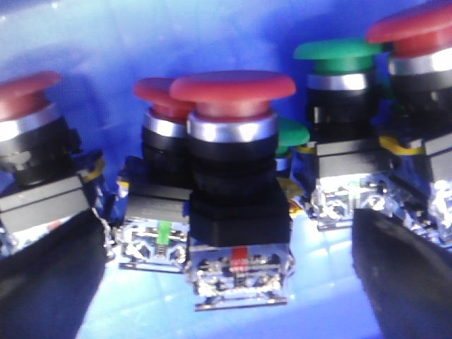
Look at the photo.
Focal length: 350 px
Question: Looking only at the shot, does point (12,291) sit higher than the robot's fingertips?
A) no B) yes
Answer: A)

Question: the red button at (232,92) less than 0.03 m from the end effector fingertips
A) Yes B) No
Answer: B)

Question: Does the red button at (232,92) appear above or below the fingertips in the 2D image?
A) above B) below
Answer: A)

